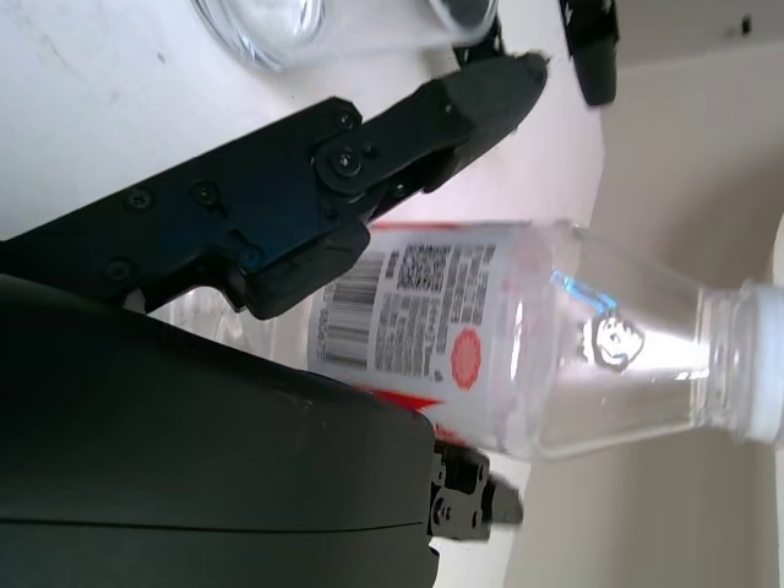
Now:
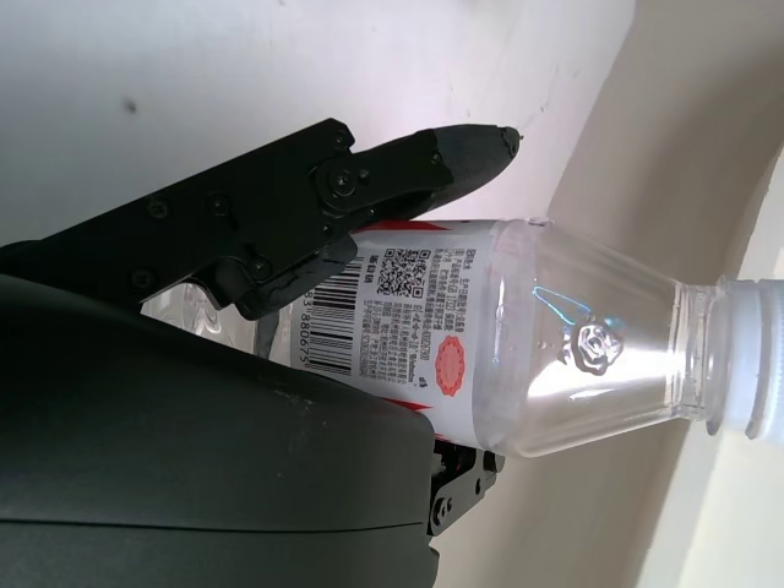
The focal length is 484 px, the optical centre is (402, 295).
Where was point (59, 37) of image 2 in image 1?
[142, 175]
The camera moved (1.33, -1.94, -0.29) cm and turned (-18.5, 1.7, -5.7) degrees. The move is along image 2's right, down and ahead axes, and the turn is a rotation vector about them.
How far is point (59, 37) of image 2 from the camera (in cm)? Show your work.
In image 1: (142, 175)
Lens distortion: small
Corrected for the turn = (142, 175) rotated by (18.5, -1.7, 5.7) degrees = (103, -50)
Disparity in y = -50 - 37 = -87 px
Pixels from centre = -50 - 295 = -345 px
Depth = (focal length * move down - pixels from centre * move ahead) / disparity = (484 * (-1.94) - (-345) * (-0.29)) / (-87) = (-938.96 - 100.05) / (-87) = -1039.01 / (-87) = 11.9 cm
